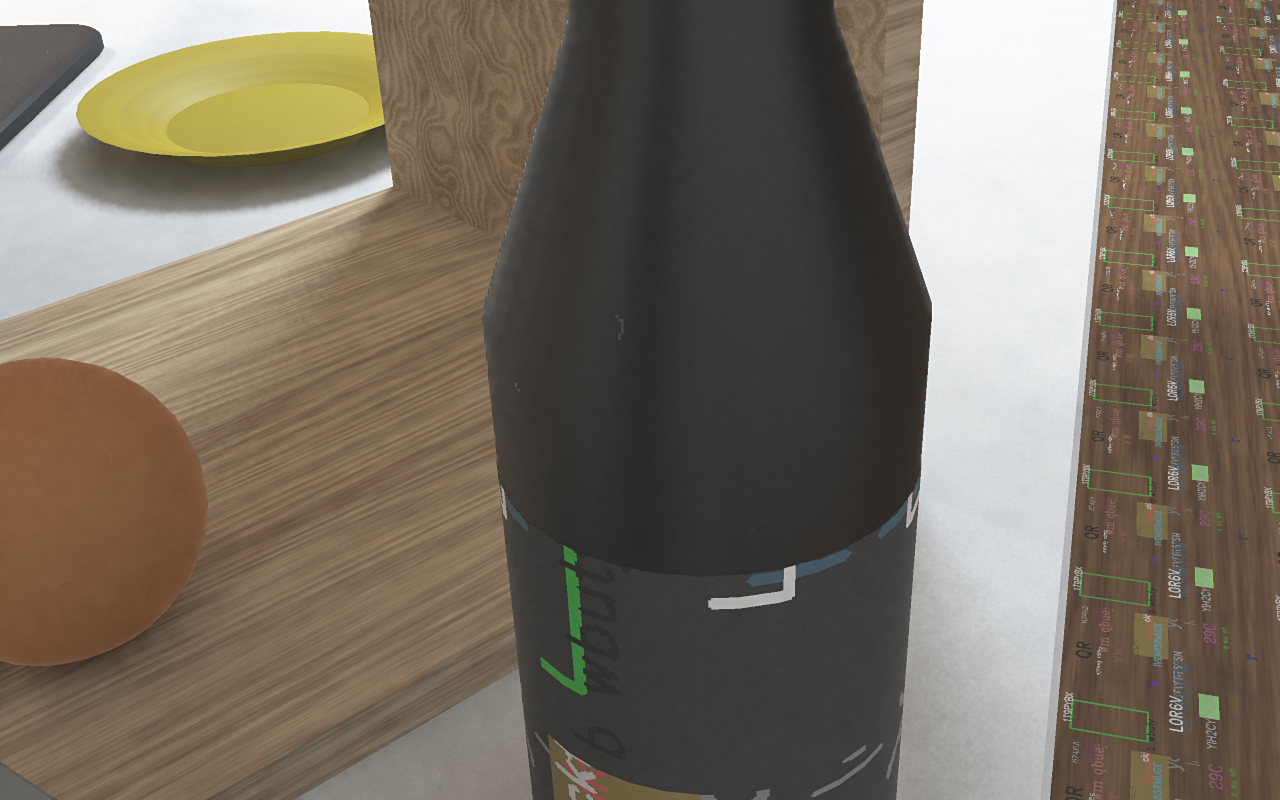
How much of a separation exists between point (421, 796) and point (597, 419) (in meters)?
0.161

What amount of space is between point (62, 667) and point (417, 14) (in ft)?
0.846

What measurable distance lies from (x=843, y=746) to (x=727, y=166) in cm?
8.8

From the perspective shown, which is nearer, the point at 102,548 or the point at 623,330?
the point at 623,330

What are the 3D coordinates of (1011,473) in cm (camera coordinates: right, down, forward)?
(10.1, 2.0, 40.0)

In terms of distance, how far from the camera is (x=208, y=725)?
310mm

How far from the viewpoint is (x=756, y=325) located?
0.169 metres

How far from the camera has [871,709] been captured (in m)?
0.208

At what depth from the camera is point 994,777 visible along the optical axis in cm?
30.7

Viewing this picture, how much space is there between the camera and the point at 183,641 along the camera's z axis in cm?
33.3

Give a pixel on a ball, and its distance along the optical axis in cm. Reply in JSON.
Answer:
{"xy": [90, 510], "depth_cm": 29.4}

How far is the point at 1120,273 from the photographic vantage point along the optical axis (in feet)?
5.930

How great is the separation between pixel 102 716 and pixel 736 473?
19.6 centimetres

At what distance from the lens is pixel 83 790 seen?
0.295 metres

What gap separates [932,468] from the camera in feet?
1.324

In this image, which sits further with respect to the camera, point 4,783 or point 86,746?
point 86,746

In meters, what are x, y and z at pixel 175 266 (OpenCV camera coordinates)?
(-0.158, -0.045, 0.500)

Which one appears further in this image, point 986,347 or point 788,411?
point 986,347
